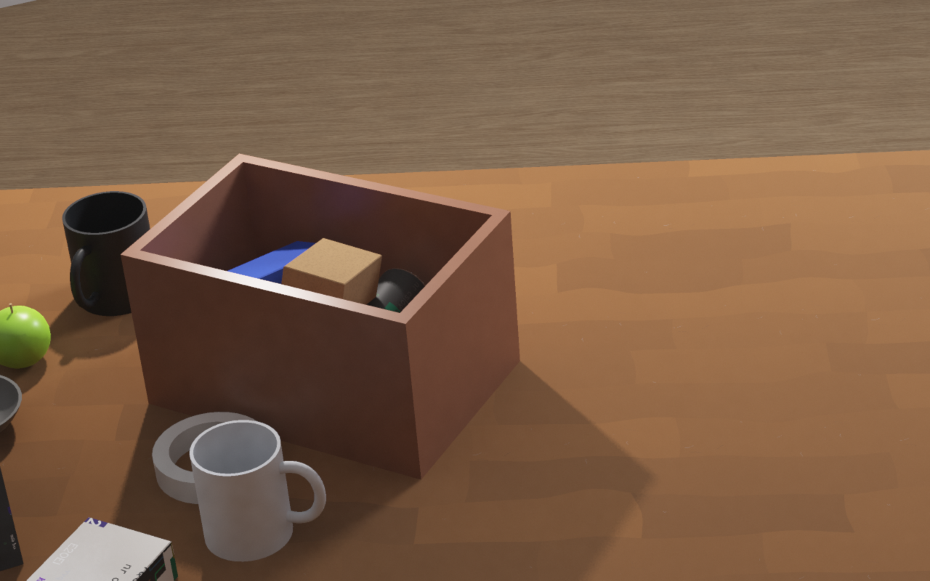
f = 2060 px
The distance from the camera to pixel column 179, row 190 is 2.32 meters.
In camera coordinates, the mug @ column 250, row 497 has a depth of 1.74 meters.
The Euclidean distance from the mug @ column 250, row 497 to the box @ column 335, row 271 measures 0.24 meters.
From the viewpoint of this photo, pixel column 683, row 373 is 1.96 meters away.
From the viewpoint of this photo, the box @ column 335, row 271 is 1.86 meters away.
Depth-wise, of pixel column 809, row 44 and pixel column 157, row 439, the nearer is pixel column 157, row 439.
